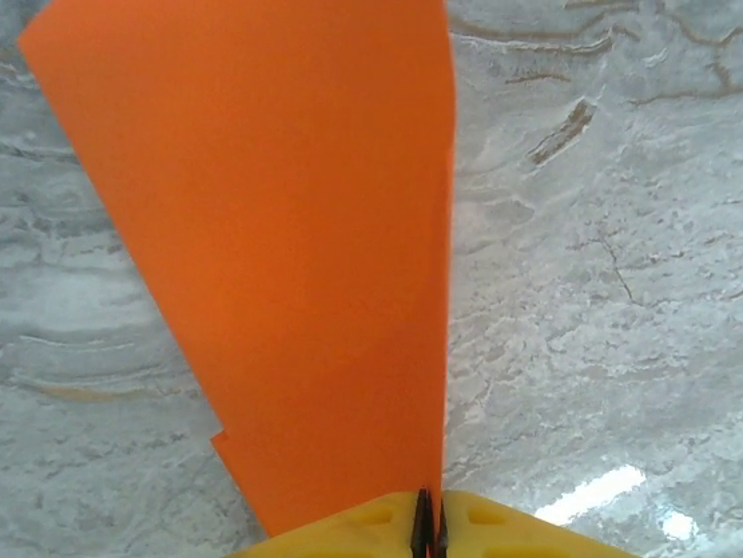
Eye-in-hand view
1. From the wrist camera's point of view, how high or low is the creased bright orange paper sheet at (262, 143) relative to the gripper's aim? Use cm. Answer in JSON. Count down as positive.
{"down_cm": -5.6}
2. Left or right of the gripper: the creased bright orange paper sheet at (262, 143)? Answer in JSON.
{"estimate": "left"}
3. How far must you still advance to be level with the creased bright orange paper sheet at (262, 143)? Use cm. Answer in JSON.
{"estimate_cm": 6.2}
